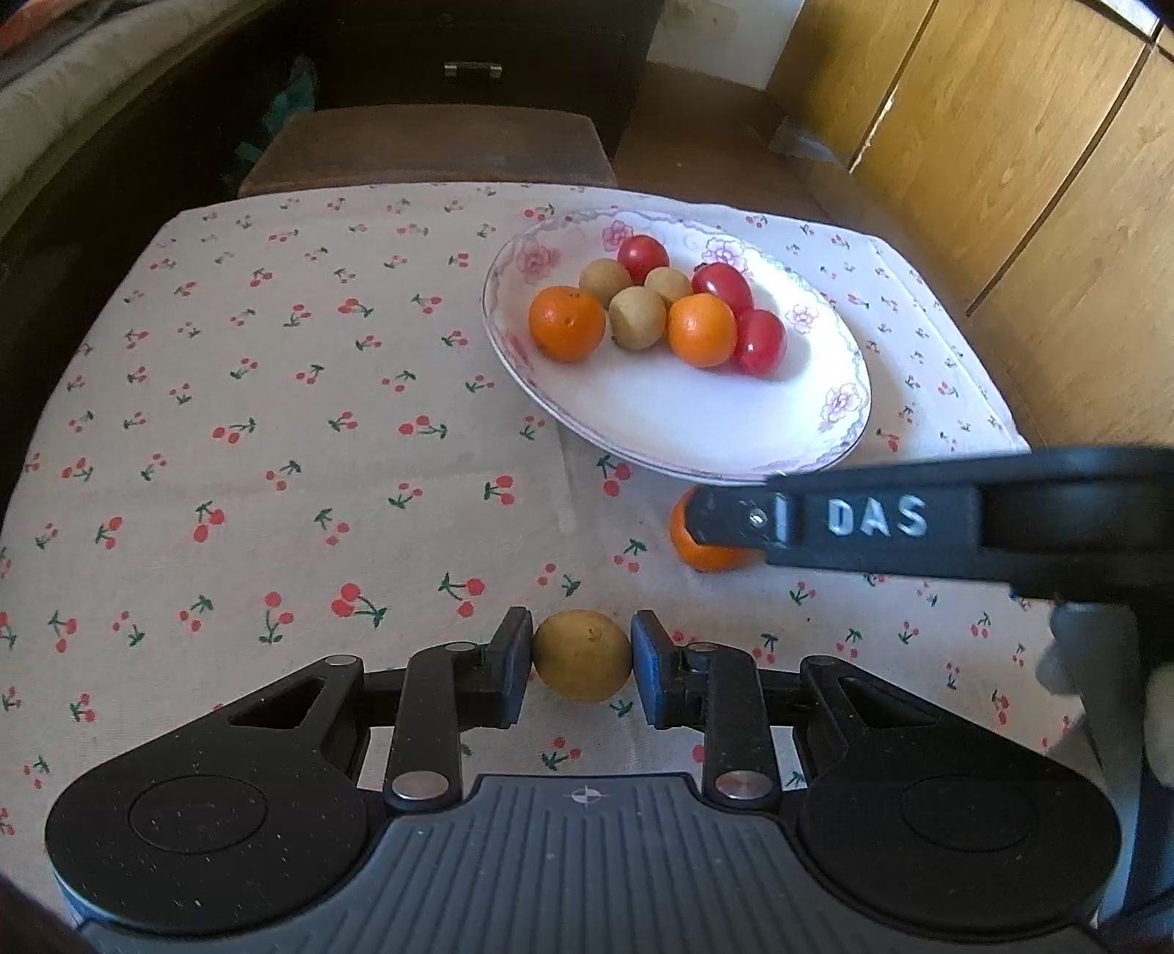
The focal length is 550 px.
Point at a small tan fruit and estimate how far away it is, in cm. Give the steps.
Pixel: (580, 654)
Endpoints: (582, 610), (582, 703)
Apparent size = 703 - 610 = 93 px
True size ≈ 2.6 cm
Distance = focal length · true size / apparent size = 550 · 2.6 / 93 = 15.4 cm
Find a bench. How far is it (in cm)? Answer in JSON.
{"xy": [428, 150], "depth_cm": 34.2}
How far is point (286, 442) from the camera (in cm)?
19.8
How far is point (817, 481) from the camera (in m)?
0.096
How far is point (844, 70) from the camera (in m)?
0.794
